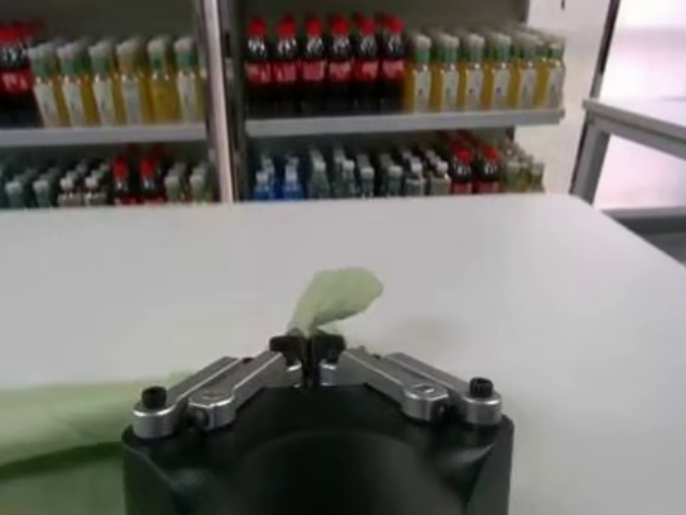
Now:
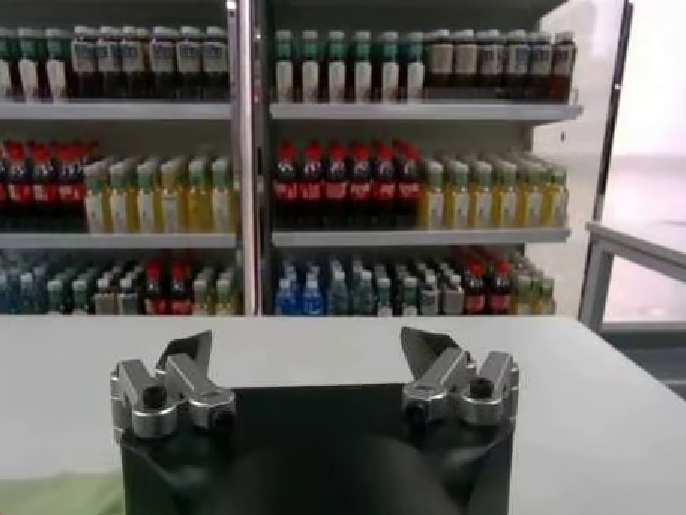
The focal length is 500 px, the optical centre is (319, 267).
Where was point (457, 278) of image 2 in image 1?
[443, 166]
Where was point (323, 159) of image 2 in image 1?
[298, 36]
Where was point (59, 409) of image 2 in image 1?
[4, 313]
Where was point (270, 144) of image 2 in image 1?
[239, 20]
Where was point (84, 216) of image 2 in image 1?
[36, 108]
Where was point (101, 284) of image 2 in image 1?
[65, 184]
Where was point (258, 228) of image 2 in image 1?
[230, 117]
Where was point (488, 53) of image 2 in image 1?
out of view
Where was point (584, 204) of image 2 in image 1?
[581, 81]
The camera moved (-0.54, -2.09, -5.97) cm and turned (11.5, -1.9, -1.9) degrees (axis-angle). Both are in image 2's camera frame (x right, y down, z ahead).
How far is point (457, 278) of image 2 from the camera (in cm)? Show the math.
Match in image 1: (443, 166)
Lens distortion: small
Without the rotation = (443, 166) rotated by (-11.5, 1.9, 1.9) degrees = (460, 272)
Shift in y = 272 - 278 = -6 px, too small to triangulate
Estimated depth ≈ 149.2 cm
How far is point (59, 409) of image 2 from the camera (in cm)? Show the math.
Match in image 1: (4, 313)
Lens distortion: small
Without the rotation = (4, 313) rotated by (-11.5, 1.9, 1.9) degrees = (13, 405)
Shift in x = 13 - 59 = -46 px
Pixels from centre = 13 - 319 = -306 px
Depth = (focal length × move right - pixels from centre × move ahead) / shift = (500 × (-0.54) - (-306) × (-5.97)) / (-46) = (-270 - 1826.82) / (-46) = -2096.82 / (-46) = 45.6 cm
